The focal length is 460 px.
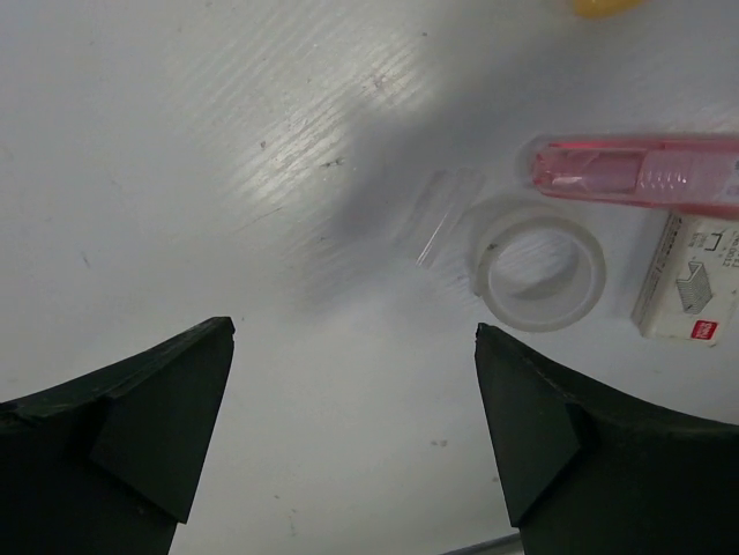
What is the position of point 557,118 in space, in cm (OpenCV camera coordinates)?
(7.1, -6.2, 17.1)

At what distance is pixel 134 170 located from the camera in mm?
209

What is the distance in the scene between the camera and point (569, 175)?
0.557 ft

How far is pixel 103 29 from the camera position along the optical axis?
0.184 m

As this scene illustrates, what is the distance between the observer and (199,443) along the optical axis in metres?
0.123

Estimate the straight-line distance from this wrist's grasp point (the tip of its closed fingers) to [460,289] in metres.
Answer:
0.076

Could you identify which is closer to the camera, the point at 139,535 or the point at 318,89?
the point at 139,535

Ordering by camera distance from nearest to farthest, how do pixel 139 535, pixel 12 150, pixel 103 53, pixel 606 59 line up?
pixel 139 535
pixel 606 59
pixel 103 53
pixel 12 150

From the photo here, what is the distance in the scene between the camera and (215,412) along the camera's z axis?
136mm

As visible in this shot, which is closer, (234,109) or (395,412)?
(234,109)

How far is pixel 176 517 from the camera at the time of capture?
0.109 meters

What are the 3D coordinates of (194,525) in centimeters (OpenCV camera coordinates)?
(-12.5, 17.3, 31.9)

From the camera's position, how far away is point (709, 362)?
20.4 cm

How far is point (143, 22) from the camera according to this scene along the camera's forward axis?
18.0 centimetres

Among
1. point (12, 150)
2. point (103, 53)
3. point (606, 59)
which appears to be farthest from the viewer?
point (12, 150)

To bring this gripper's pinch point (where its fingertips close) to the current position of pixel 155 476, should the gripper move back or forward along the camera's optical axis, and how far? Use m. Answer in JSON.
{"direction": "back", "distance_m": 0.051}

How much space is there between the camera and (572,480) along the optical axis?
7.9 cm

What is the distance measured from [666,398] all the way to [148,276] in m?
0.264

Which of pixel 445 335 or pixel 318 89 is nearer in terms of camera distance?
pixel 318 89

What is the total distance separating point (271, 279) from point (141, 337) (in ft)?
0.297

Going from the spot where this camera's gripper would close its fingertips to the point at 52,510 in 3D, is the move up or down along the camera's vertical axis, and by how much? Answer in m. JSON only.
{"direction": "down", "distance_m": 0.018}

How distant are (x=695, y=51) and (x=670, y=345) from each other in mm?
120

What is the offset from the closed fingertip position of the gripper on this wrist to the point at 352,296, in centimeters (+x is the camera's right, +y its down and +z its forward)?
(-0.2, -1.0, 6.9)

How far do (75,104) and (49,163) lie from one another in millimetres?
35

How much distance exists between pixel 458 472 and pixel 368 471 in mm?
53

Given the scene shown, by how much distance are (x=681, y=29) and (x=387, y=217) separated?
4.86 inches

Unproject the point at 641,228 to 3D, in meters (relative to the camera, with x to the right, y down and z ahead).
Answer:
(0.111, -0.022, 0.183)
